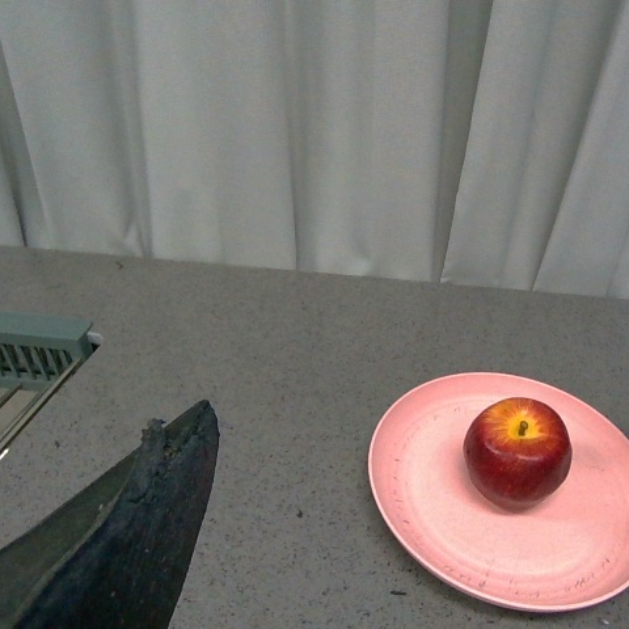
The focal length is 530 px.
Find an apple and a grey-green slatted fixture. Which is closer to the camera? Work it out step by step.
Apple: pixel (518, 446), depth ≈ 37.7 cm
Grey-green slatted fixture: pixel (20, 354), depth ≈ 60.2 cm
Compare the depths: 37.7 < 60.2
Closer: apple
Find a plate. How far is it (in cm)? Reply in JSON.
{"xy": [564, 556], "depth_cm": 38.2}
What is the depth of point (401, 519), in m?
0.394
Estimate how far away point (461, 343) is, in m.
0.607
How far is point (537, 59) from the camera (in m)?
0.560
